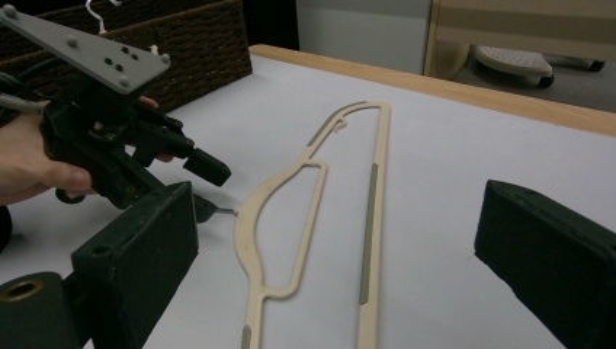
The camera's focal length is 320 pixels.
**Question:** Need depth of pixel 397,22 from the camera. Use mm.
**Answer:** 1399 mm

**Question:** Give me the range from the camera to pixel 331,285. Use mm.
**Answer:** 224 mm

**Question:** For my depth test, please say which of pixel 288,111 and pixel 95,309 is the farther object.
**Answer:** Pixel 288,111

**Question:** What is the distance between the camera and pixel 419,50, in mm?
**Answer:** 1419 mm

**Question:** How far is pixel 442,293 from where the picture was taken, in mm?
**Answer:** 211 mm

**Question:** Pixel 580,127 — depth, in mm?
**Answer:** 361 mm

